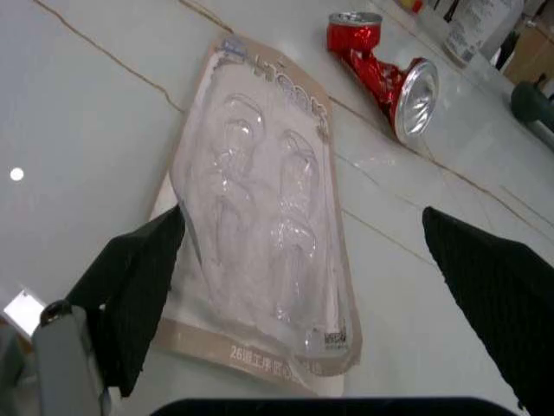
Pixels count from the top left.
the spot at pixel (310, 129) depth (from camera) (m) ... 0.213
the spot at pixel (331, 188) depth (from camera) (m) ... 0.192
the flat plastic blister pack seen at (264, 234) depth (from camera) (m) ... 0.150
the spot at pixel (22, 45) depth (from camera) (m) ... 0.148
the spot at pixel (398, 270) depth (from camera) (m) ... 0.189
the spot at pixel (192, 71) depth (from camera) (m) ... 0.196
